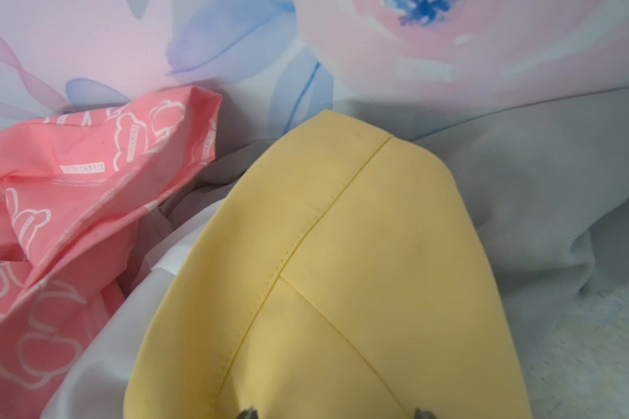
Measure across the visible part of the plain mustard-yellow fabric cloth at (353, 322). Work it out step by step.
True size ≈ 11.8 cm
Opposite edges: (151, 324), (506, 321)
Apparent size = sqrt((506 - 151)^2 + (324 - 321)^2) = 355 px
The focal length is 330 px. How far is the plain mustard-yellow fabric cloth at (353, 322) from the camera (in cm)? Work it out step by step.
Distance from the camera = focal length * true size / apparent size = 330 * 11.8 / 355 = 11.0 cm
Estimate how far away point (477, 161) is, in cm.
15.1
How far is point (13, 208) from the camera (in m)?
0.195
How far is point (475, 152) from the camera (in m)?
0.154
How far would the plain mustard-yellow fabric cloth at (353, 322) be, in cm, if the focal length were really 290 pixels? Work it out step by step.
Distance from the camera = focal length * true size / apparent size = 290 * 11.8 / 355 = 9.6 cm
